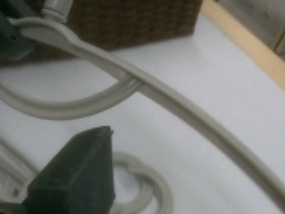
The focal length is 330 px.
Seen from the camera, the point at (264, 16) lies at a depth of 236.0 cm.
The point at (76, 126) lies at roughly 35.0 cm from the camera.
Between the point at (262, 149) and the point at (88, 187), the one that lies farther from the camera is the point at (262, 149).
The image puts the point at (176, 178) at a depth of 32.6 cm.
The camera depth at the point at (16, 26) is 19.4 cm.
